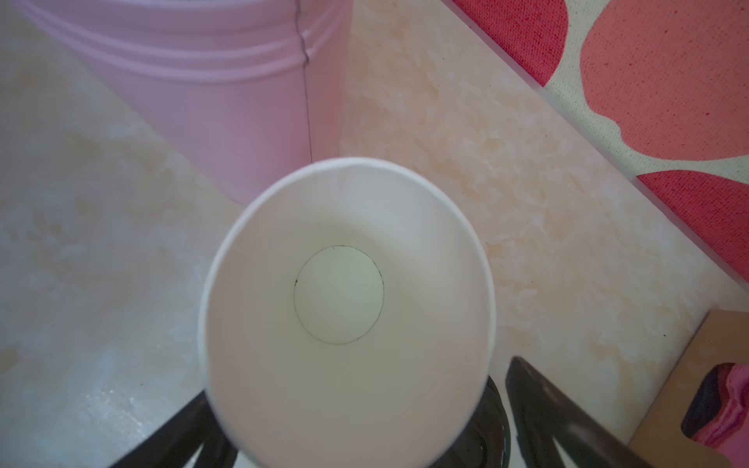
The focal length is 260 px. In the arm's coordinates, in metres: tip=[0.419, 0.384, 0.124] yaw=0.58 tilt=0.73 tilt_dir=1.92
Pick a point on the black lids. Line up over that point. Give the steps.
Black lids: pixel (488, 429)
Going straight down, the gripper lands at: (346, 330)
Gap right in the image ≈ 0.090 m
Gap up in the image ≈ -0.056 m
Image right, in the arm's axes = (cos(yaw), sin(yaw)) = (cos(0.58), sin(0.58)) = (0.836, 0.548)
Image up, in the arm's axes = (-sin(yaw), cos(yaw)) = (-0.548, 0.836)
Move = gap right × image right + gap up × image up = 0.090 × (0.836, 0.548) + (-0.056) × (-0.548, 0.836) = (0.106, 0.003) m
Target = tip + move = (0.419, 0.384) + (0.106, 0.003) = (0.525, 0.387) m
Distance to move = √(0.106² + 0.003²) = 0.106 m
Lined up already (within 0.02 m)? 0.106 ≥ 0.02, so no
